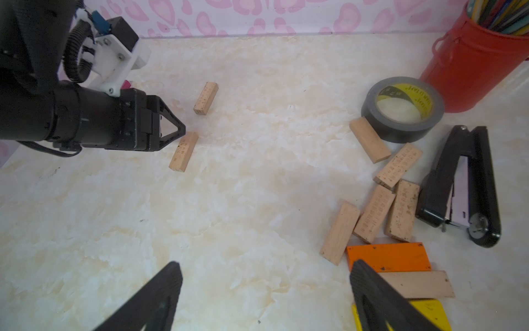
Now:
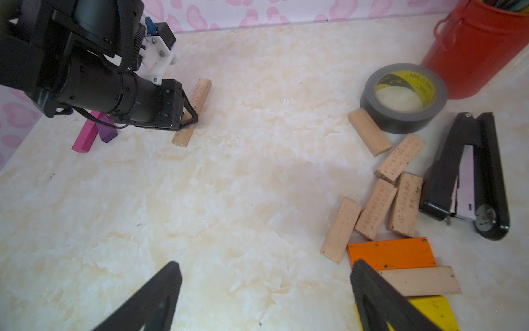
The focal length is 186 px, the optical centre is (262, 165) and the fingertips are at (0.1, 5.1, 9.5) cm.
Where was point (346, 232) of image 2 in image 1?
[345, 235]
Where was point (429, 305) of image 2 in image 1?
[424, 307]
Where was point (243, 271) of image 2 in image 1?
[244, 269]
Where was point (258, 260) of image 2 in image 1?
[259, 259]
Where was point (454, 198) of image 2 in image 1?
[449, 205]
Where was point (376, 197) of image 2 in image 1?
[375, 202]
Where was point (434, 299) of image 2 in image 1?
[429, 302]
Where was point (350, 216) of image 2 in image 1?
[349, 220]
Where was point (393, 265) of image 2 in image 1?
[389, 268]
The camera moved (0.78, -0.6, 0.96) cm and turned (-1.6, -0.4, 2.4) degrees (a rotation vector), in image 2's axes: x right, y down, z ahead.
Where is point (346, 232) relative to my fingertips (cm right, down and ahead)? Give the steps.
Match in image 1: (345, 235)
Lens distortion: small
Corrected for the turn = (345, 235) rotated by (1.6, 0.4, -2.4) degrees = (348, 226)
Parallax in y = 226 - 232 = -6 px, too small to triangulate
Depth: about 23.8 cm
Right of the camera: about 10.8 cm
Down from the camera: about 8.0 cm
From the fingertips = (right, down, depth) - fingertips = (10.8, 8.0, 23.8) - (0.1, 5.1, 9.5) = (10.7, 2.9, 14.3) cm
Would the fingertips close on that exact spot? no
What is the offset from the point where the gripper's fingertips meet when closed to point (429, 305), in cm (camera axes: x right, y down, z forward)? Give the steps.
Match in image 1: (424, 307)
Lens distortion: small
Corrected for the turn = (424, 307) rotated by (1.6, 0.4, -2.4) degrees = (429, 293)
Parallax in y = 293 - 305 = -12 px
Pixels from centre = 293 - 165 = 128 px
Depth = (focal length * move down - pixels from centre * move ahead) / parallax = (186 * (-0.6) - 128 * 0.96) / (-12) = (-111.6 - 122.88) / (-12) = -234.48 / (-12) = 19.5 cm
Right of the camera: about 17.6 cm
Down from the camera: about 13.7 cm
From the fingertips = (right, down, depth) - fingertips = (17.6, 13.7, 19.5) - (0.1, 5.1, 9.5) = (17.5, 8.6, 10.0) cm
Would the fingertips close on that exact spot? no
